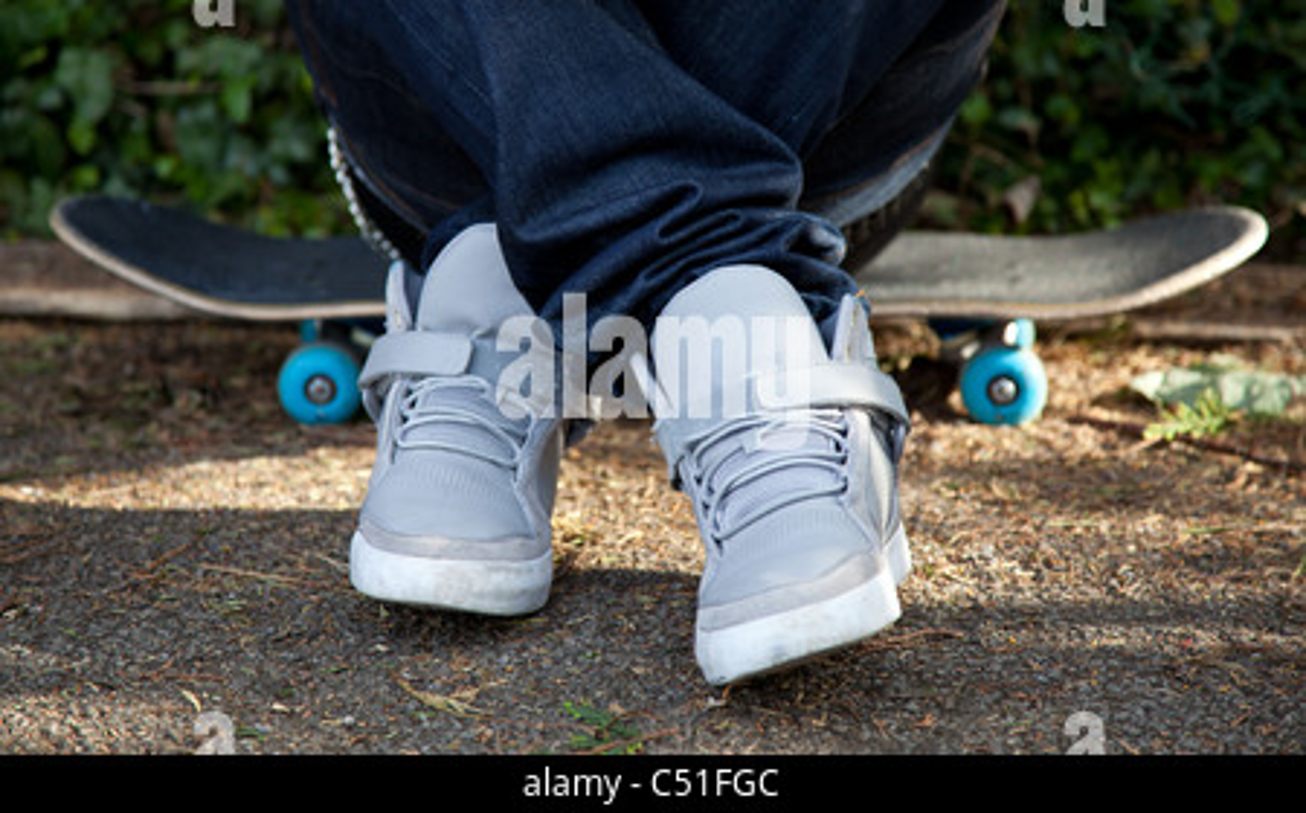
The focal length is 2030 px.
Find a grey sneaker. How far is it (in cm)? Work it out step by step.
Location: (782, 471)
Opposite edges: (747, 268), (811, 654)
Span in pixels = √((811 - 747)² + (654 - 268)²) = 391 px
Physical span ≈ 18.8 cm
Depth = focal length × physical span / span in pixels = 2030 × 18.8 / 391 = 97.6 cm
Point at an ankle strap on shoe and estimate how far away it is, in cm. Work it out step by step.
Location: (802, 399)
Opposite edges: (654, 425), (898, 390)
Span in pixels = √((898 - 654)² + (425 - 390)²) = 246 px
Physical span ≈ 12.0 cm
Depth = focal length × physical span / span in pixels = 2030 × 12.0 / 246 = 99.0 cm
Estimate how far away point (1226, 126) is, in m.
1.95
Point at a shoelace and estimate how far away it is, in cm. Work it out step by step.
Location: (764, 460)
Opposite edges: (695, 492), (845, 436)
Span in pixels = √((845 - 695)² + (492 - 436)²) = 160 px
Physical span ≈ 7.8 cm
Depth = focal length × physical span / span in pixels = 2030 × 7.8 / 160 = 99.0 cm
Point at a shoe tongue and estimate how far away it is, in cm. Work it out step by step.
Location: (732, 344)
Opposite edges: (654, 405), (796, 294)
Span in pixels = √((796 - 654)² + (405 - 294)²) = 180 px
Physical span ≈ 8.7 cm
Depth = focal length × physical span / span in pixels = 2030 × 8.7 / 180 = 98.1 cm
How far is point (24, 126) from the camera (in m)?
2.04
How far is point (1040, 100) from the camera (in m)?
2.00
